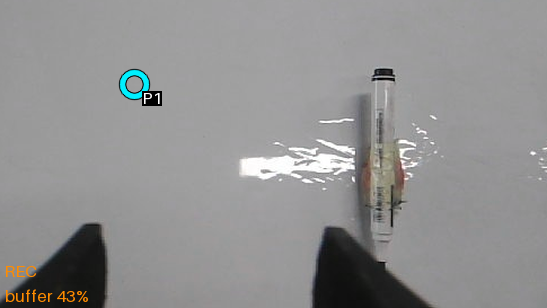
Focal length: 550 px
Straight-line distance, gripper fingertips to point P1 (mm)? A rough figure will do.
297 millimetres.
